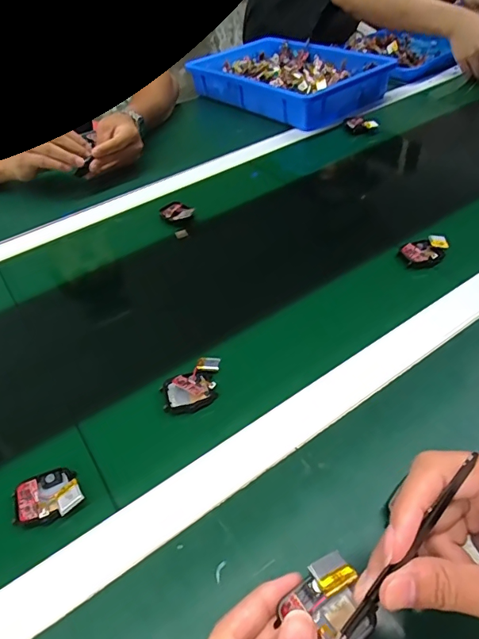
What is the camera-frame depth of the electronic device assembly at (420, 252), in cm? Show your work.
Opposite edges: (400, 258), (448, 243)
Real span parallel to the image plane ≈ 5.9 cm
Apparent span = √((448 - 400)² + (258 - 243)²) = 50 px
Focal length ≈ 440 px
Distance from the camera = focal length · real span / apparent span = 440 · 5.9 / 50 = 51.9 cm
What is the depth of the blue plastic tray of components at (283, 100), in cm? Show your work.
Opposite edges: (185, 67), (383, 97)
Real span parallel to the image plane ≈ 41.6 cm
Apparent span = √((383 - 185)² + (97 - 67)²) = 200 px
Distance from the camera = focal length · real span / apparent span = 440 · 41.6 / 200 = 91.5 cm
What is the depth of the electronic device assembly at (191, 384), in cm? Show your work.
Opposite edges: (164, 408), (219, 370)
Real span parallel to the image plane ≈ 6.2 cm
Apparent span = √((219 - 164)² + (408 - 370)²) = 67 px
Distance from the camera = focal length · real span / apparent span = 440 · 6.2 / 67 = 40.7 cm
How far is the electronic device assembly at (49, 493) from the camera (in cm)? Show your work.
Opposite edges: (14, 511), (80, 485)
Real span parallel to the image plane ≈ 5.5 cm
Apparent span = √((80 - 14)² + (511 - 485)²) = 71 px
Distance from the camera = focal length · real span / apparent span = 440 · 5.5 / 71 = 34.1 cm
